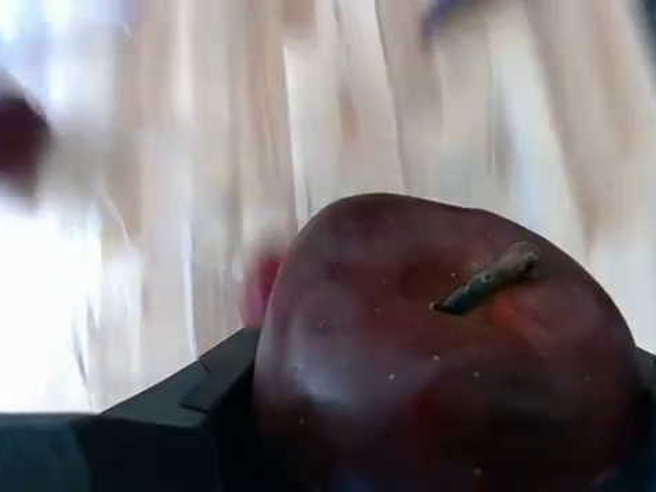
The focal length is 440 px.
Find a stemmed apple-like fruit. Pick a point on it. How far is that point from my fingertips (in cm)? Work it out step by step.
Where the fingertips would meet: at (418, 327), depth ≈ 11.0 cm
Stemmed apple-like fruit: at (450, 349), depth ≈ 6.2 cm
Ahead = object depth − fingertip depth = 6.2 − 11.0 = -4.8 cm
Right of the fingertips ≈ 0.0 cm
Down from the fingertips ≈ -0.5 cm
Straight-line distance = √(ahead² + right² + down²) = √((-4.8)² + 0.0² + (-0.5)²) = 4.8 cm
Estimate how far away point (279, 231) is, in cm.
36.1
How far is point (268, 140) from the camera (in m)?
0.383
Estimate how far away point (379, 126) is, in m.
0.380
